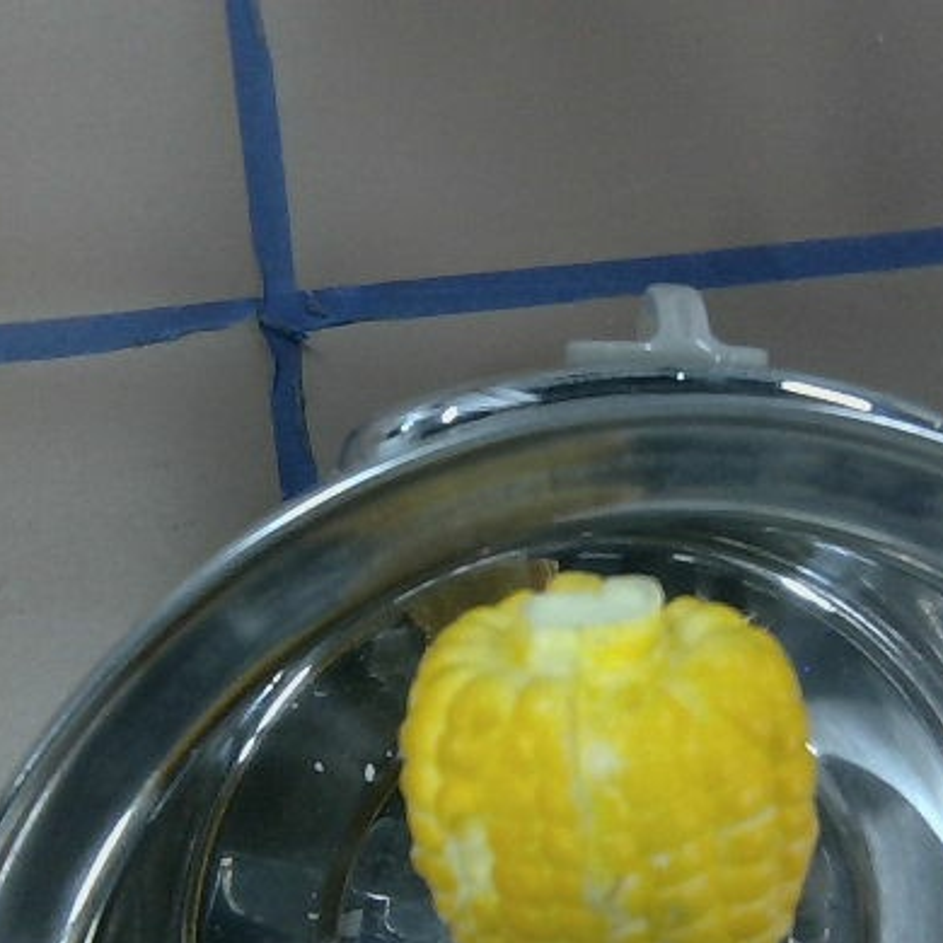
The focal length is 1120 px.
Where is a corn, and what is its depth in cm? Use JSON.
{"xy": [608, 767], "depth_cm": 12.3}
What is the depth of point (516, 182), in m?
0.278
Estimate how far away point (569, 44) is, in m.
0.277
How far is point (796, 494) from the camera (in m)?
0.174
